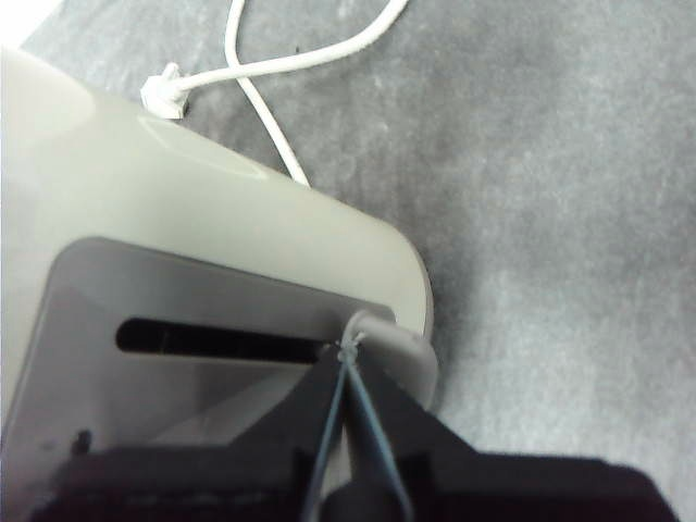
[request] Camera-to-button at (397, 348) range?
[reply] Roughly 15.7 cm.
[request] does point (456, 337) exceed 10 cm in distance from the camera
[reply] yes
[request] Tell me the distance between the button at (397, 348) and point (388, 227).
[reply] Somewhere around 6.0 cm.
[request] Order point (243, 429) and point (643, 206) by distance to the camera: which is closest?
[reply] Looks like point (243, 429).
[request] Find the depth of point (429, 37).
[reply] I'd estimate 25.4 cm.
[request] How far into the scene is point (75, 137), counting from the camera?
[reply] Looks like 9.5 cm.
